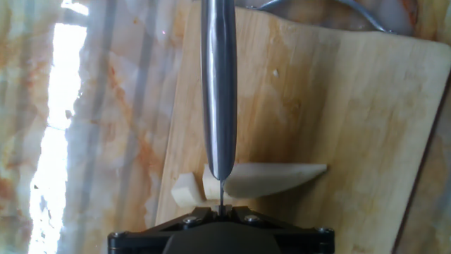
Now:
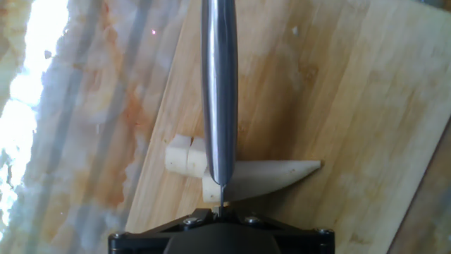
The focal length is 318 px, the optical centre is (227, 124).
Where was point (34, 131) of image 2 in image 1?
[66, 181]
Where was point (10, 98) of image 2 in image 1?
[41, 153]
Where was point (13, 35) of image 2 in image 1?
[39, 102]
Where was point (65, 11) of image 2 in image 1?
[78, 77]
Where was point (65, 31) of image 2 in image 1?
[80, 94]
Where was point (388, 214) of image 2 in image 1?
[384, 225]
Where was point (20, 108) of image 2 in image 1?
[51, 161]
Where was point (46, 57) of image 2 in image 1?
[67, 116]
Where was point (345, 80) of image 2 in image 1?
[327, 109]
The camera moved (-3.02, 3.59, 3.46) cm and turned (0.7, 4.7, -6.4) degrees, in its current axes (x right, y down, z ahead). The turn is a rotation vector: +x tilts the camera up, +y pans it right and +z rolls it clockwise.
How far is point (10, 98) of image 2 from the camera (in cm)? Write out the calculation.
Match in image 1: (41, 153)
Lens distortion: small
Without the rotation = (41, 153) rotated by (-0.7, -4.7, 6.4) degrees = (2, 135)
Disparity in y = 135 − 98 = 37 px
Pixels from centre = 135 − 124 = 11 px
Depth = (focal length × move down − pixels from centre × move ahead) ÷ disparity = (318 × 3.59 − 11 × 3.46) ÷ 37 = (1141.62 − 38.06) ÷ 37 = 1103.56 ÷ 37 = 29.8 cm
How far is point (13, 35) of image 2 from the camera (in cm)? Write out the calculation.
Match in image 1: (39, 102)
Lens distortion: small
Without the rotation = (39, 102) rotated by (-0.7, -4.7, 6.4) degrees = (6, 81)
Disparity in y = 81 − 35 = 46 px
Pixels from centre = 81 − 124 = -43 px
Depth = (focal length × move down − pixels from centre × move ahead) ÷ disparity = (318 × 3.59 − (-43) × 3.46) ÷ 46 = (1141.62 − (-148.78)) ÷ 46 = 1290.4 ÷ 46 = 28.1 cm
